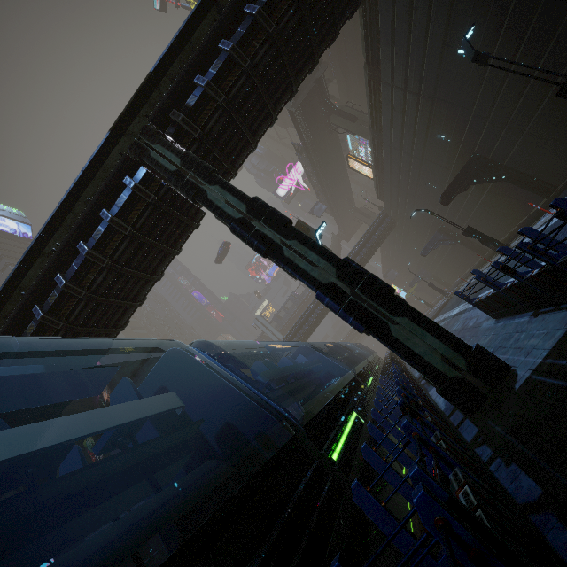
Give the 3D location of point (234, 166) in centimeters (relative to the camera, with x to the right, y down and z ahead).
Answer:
(-192, -454, 1105)

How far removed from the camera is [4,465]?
2217 millimetres

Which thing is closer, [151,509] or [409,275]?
[151,509]

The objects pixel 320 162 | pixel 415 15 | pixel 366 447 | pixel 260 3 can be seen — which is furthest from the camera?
pixel 320 162

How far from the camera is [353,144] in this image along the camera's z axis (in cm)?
4875

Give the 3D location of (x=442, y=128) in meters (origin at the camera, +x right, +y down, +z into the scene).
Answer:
(10.37, -10.14, 18.48)

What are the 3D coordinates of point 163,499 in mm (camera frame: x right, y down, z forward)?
(-994, 1786, 2348)

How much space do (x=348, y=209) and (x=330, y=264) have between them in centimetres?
5427

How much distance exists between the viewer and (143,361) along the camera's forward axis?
79.9m

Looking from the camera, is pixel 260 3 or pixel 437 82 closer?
pixel 260 3

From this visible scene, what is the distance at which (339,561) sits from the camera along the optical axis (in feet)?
6.15

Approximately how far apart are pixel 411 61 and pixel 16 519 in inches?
844

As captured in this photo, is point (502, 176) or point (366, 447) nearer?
point (366, 447)

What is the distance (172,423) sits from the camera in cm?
482

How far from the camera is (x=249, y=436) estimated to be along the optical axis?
14.2 ft

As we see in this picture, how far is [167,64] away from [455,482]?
1214cm

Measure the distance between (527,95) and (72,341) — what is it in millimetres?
22135

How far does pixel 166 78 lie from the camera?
9.28m

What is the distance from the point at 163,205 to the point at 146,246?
5.47 ft

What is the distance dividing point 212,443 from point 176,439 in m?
0.87

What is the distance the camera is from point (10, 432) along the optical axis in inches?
81.2

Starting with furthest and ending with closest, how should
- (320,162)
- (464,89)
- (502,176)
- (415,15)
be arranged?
(320,162) → (502,176) → (464,89) → (415,15)

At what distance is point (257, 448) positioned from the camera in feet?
13.9
